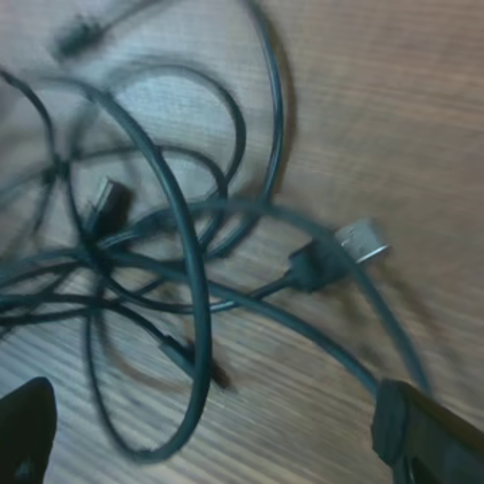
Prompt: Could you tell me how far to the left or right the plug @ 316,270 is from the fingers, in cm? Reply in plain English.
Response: Measured left/right from the fingertips, the plug @ 316,270 sits 3.1 cm to the right.

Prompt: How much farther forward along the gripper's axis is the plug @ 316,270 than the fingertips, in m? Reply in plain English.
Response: Along where the gripper points, the separation between its tips and the plug @ 316,270 is 0.054 m.

